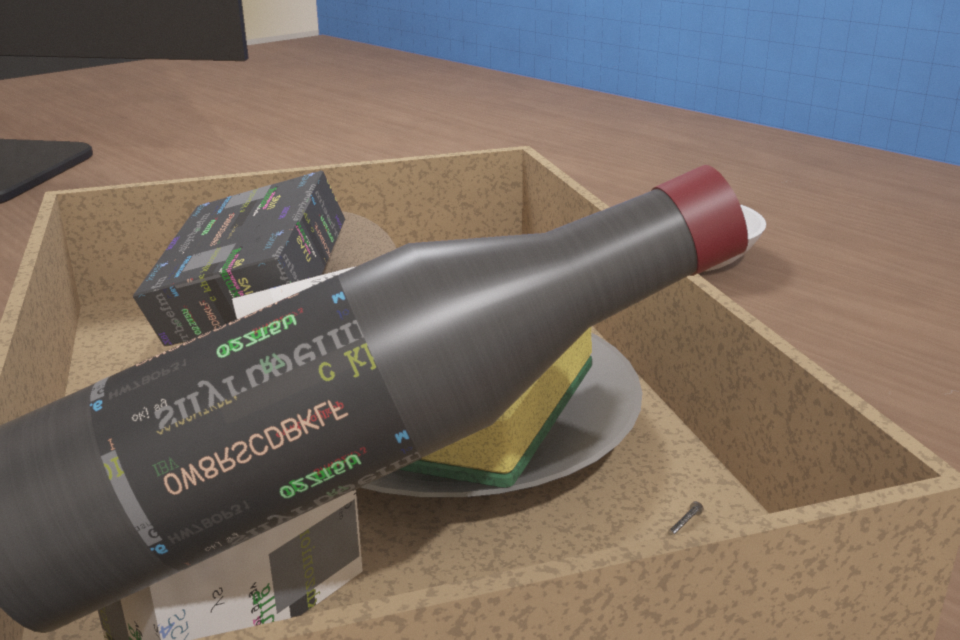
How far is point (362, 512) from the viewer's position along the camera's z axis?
0.39 metres

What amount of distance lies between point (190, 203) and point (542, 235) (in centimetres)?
35.4

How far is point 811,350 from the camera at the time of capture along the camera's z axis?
52.4cm

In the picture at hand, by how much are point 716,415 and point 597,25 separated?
0.77 m

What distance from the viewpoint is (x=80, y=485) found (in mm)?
245

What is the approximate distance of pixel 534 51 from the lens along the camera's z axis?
1173 mm

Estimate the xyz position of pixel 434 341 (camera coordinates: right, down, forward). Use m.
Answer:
(-0.012, 0.006, 0.254)

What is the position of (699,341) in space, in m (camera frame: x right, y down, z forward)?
(0.099, 0.010, 0.426)

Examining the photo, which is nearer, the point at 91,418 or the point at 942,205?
the point at 91,418

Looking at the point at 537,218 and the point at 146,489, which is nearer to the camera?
the point at 146,489

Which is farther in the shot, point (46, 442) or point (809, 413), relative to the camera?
point (809, 413)

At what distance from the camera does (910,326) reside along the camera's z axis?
1.802ft

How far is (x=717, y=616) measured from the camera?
0.28 meters

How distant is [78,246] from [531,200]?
0.924 ft

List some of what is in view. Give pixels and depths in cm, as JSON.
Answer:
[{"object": "bottle", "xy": [320, 395], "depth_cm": 25.1}]

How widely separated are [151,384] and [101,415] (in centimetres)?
1.5

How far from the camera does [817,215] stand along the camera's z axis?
0.72m

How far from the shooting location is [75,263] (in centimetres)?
56.8
